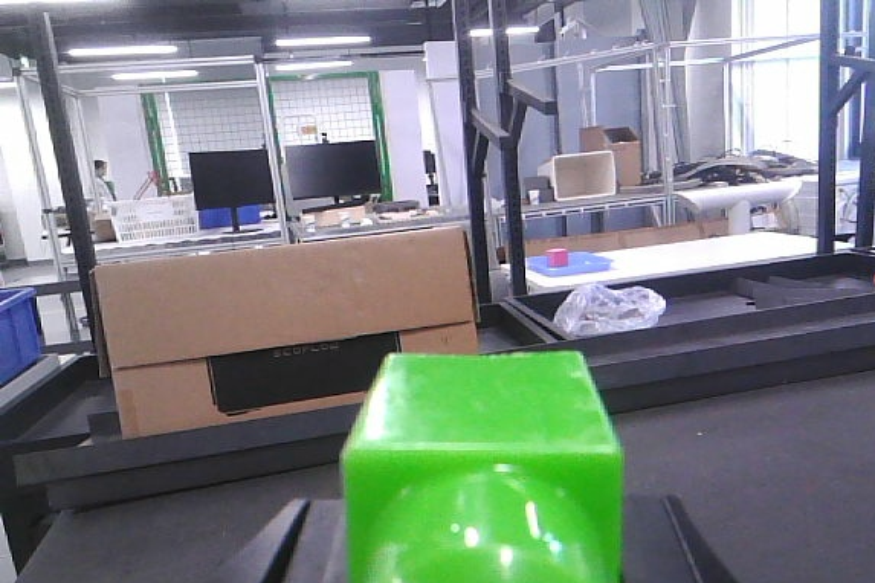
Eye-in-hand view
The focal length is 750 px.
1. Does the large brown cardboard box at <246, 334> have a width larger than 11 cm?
yes
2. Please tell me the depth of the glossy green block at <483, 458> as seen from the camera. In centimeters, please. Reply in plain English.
The depth is 8.5 cm.
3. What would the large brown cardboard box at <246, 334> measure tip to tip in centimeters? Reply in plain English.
Somewhere around 45.1 cm.
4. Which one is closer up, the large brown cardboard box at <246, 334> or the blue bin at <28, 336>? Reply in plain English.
Pretty sure it's the large brown cardboard box.
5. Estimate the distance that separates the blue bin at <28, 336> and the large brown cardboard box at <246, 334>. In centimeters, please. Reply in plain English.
They're about 95.1 cm apart.
